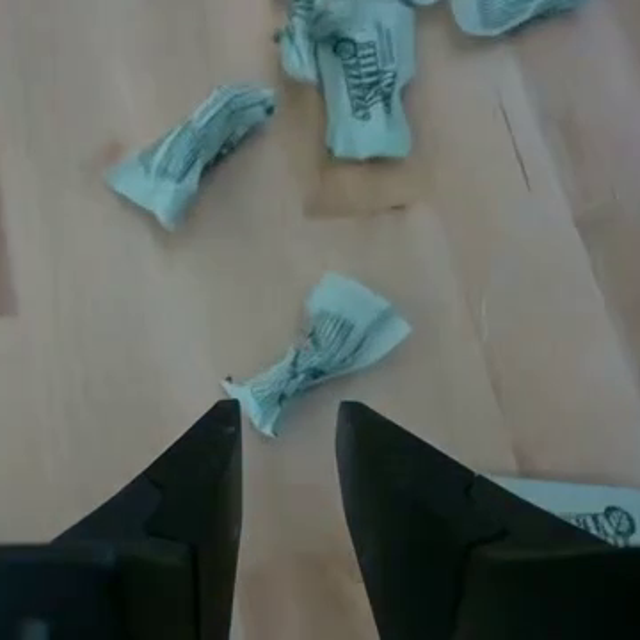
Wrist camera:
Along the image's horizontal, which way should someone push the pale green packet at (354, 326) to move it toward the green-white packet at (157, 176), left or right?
left

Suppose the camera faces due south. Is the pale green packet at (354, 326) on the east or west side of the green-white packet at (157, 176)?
west

